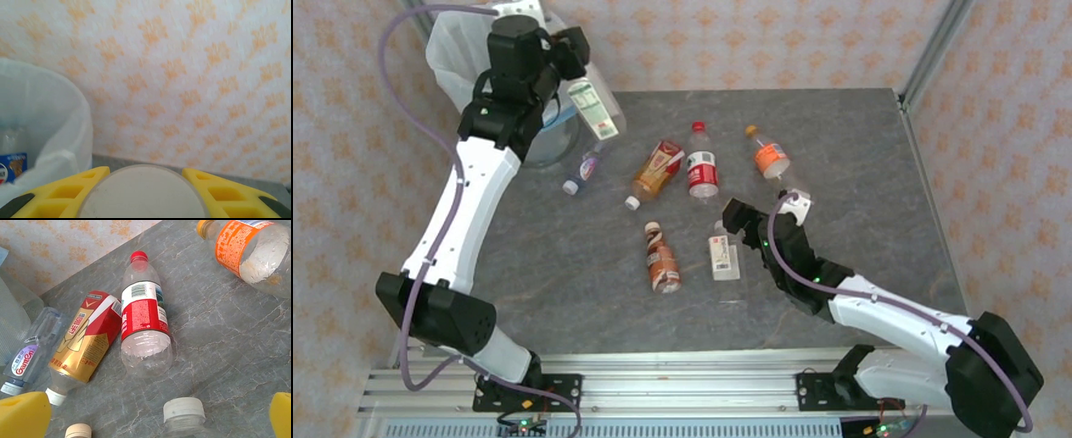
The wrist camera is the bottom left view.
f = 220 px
1. Compare the surface at [172, 373] with the surface at [141, 247]: which one is closer to the camera?
the surface at [172, 373]
2. Compare the surface at [282, 264] with the surface at [180, 291]: which one is closer to the camera?
the surface at [282, 264]
3. What distance separates the surface at [135, 379] from the camera (millimetres)? No need to be exact.
312 mm
4. What's the spatial distance between the surface at [141, 247] and the surface at [282, 264] (millimetres)? No need to be exact.
343 mm
5. Any idea how far the surface at [219, 285] is from the surface at [135, 379] (millimetres)? No need to be exact.
178 mm
6. Report the depth value at the surface at [101, 380]. (Unit: millimetres) No need to be exact.
351 mm
7. What's the distance to the surface at [219, 285] from the camera position (millimetres)? No need to be exact.
308 mm
8. What distance separates the surface at [101, 380] from the surface at [180, 291] (millimetres)? No need to be exact.
187 mm
